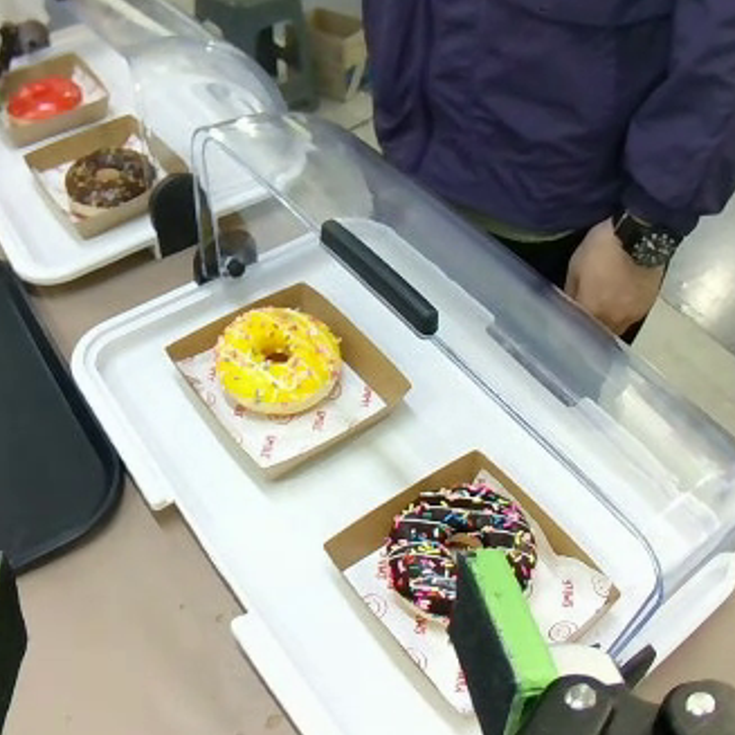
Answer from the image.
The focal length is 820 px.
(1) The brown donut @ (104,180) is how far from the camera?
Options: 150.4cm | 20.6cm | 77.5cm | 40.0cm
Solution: 77.5cm
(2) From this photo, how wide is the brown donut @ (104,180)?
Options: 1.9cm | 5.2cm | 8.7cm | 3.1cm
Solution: 8.7cm
